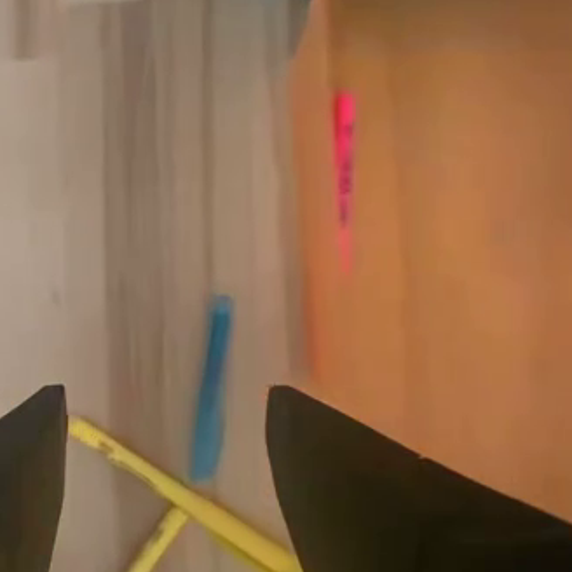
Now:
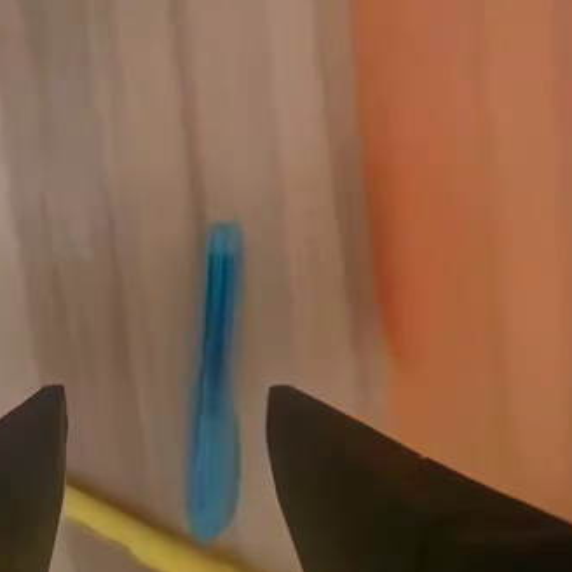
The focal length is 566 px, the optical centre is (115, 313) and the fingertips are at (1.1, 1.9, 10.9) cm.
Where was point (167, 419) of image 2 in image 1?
[181, 408]
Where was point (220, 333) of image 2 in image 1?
[217, 359]
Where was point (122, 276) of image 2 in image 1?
[164, 321]
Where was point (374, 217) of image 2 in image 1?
[305, 302]
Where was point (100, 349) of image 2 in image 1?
[146, 364]
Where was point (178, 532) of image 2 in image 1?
[181, 479]
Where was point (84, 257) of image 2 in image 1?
[143, 308]
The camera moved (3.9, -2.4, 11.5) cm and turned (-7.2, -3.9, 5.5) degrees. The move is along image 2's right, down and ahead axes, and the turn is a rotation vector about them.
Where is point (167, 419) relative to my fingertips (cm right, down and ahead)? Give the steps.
Match in image 1: (181, 408)
Lens distortion: small
Corrected for the turn = (181, 408) rotated by (7.2, 3.9, -5.5) degrees = (225, 328)
Shift in y = 328 - 419 = -91 px
Pixels from centre = 328 - 313 = 15 px
Depth = (focal length · move down - pixels from centre · move ahead) / shift = (566 · (-2.4) - 15 · 11.5) / (-91) = (-1358.4 - 172.5) / (-91) = -1530.9 / (-91) = 16.8 cm
Right of the camera = (x - centre x) · depth / focal length = (167 - 115) · 16.8 / 566 = 1.5 cm
Down from the camera = (y - centre y) · depth / focal length = (419 - 313) · 16.8 / 566 = 3.1 cm
Offset = (right, down, depth) - fingertips = (1.5, 3.1, 16.8) - (1.1, 1.9, 10.9) = (0.4, 1.2, 5.9) cm
Would the fingertips close on that exact spot? no
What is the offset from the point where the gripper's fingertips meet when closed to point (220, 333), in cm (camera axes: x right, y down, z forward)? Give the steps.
Match in image 1: (217, 359)
Lens distortion: small
Corrected for the turn = (217, 359) rotated by (7.2, 3.9, -5.5) degrees = (258, 276)
Shift in y = 276 - 333 = -57 px
Pixels from centre = 276 - 313 = -37 px
Depth = (focal length · move down - pixels from centre · move ahead) / shift = (566 · (-2.4) - (-37) · 11.5) / (-57) = (-1358.4 - (-425.5)) / (-57) = -932.9 / (-57) = 16.4 cm
Right of the camera = (x - centre x) · depth / focal length = (220 - 115) · 16.4 / 566 = 3.0 cm
Down from the camera = (y - centre y) · depth / focal length = (333 - 313) · 16.4 / 566 = 0.6 cm
Offset = (right, down, depth) - fingertips = (3.0, 0.6, 16.4) - (1.1, 1.9, 10.9) = (1.9, -1.3, 5.5) cm
Would the fingertips close on that exact spot? no
